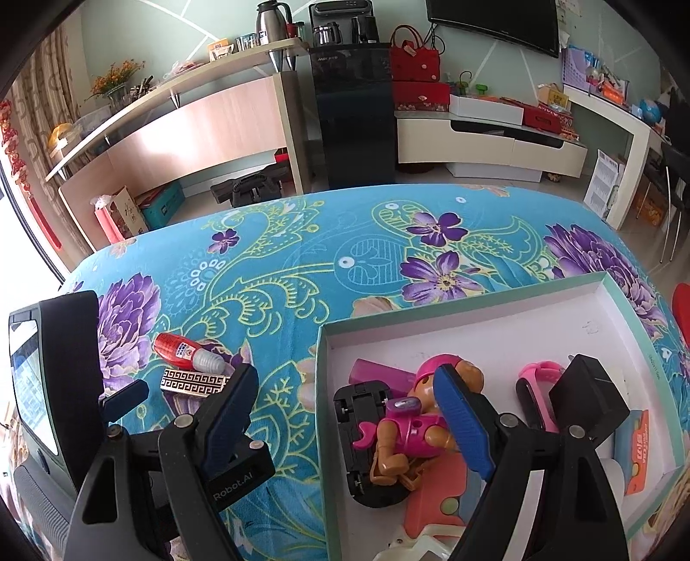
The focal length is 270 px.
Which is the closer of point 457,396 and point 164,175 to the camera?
point 457,396

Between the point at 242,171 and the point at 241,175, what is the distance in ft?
0.10

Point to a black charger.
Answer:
[589, 397]

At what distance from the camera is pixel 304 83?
1001 mm

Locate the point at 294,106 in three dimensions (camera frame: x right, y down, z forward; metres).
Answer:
(-0.193, -0.747, 0.832)

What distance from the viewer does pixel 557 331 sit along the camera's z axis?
0.17 metres

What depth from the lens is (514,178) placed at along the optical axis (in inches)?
46.60

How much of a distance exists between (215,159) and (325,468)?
1496mm

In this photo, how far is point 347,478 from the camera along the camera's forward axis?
0.12 m

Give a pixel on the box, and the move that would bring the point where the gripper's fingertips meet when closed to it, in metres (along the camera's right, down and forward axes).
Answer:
(466, 311), offset (0.090, -0.026, 0.052)

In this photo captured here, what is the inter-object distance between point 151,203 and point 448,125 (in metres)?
1.60

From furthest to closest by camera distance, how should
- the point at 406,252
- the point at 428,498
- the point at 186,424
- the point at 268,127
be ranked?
the point at 268,127, the point at 406,252, the point at 428,498, the point at 186,424

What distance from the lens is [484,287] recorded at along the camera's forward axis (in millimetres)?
215

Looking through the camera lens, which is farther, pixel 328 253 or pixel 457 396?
pixel 328 253

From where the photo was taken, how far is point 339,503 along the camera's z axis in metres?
0.12

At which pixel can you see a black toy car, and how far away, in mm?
(360, 410), 138 mm

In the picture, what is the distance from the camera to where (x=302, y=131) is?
1.04 meters

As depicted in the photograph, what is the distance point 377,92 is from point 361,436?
1166mm

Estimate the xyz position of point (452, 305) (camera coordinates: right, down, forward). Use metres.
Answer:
(0.077, 0.006, 0.176)

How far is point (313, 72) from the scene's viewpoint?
2.498 ft
